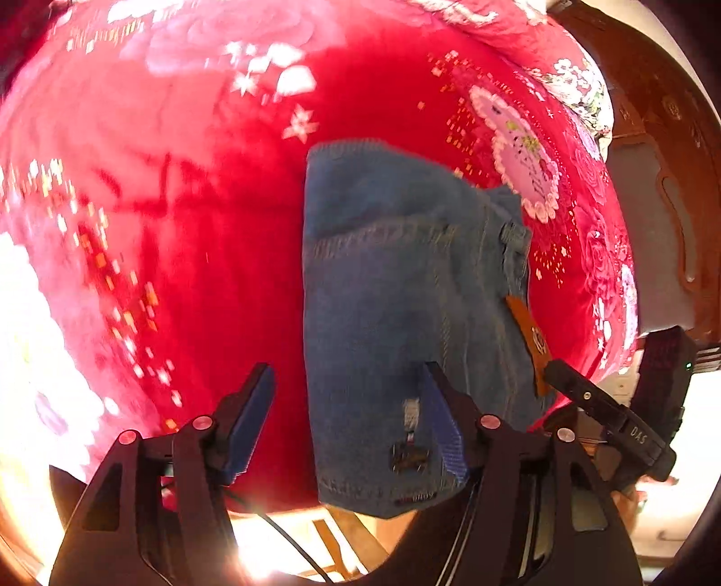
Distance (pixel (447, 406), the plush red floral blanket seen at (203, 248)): 152 mm
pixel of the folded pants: (406, 325)
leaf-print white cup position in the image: can't see any leaf-print white cup
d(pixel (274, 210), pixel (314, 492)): 188 mm
